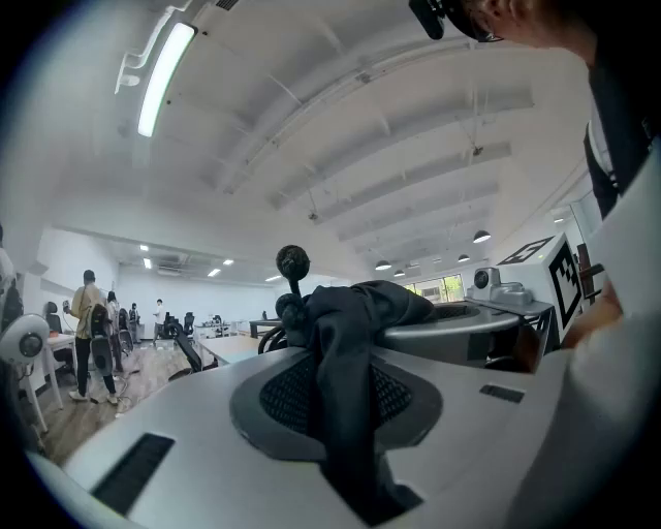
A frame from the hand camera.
Where along the depth axis is the surface at (244, 235), counting from the camera, in metres?

3.06 m

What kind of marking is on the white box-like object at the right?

It has bold black-and-white square patterns that look like fiducial markers.

the depth at the point at (346, 351), in metres?

0.09 m

how far is the surface at (301, 239) from the point at (346, 351) in real life
Give it in metres.

4.56 m

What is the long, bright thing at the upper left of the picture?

It is a ceiling light that is switched on.

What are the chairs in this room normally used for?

They are normally used for sitting on.

